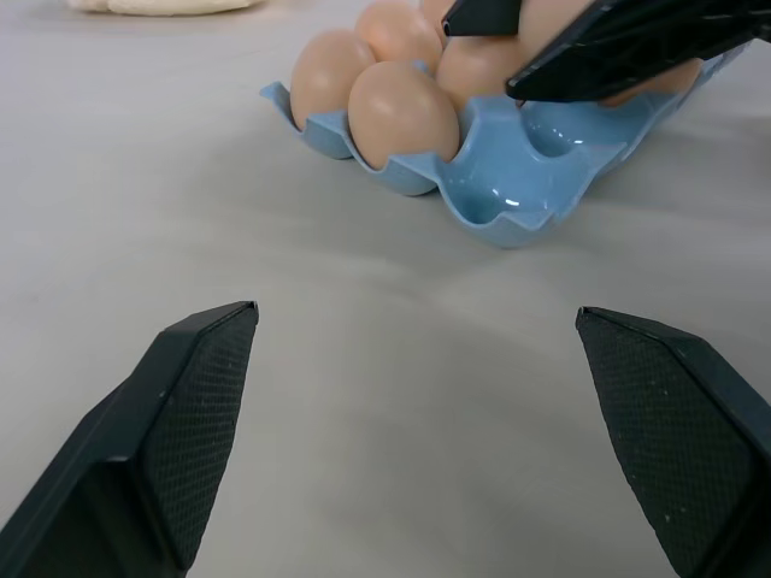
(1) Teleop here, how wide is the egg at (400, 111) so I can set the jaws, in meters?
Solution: 0.039m
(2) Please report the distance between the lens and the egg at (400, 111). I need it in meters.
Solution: 0.168m
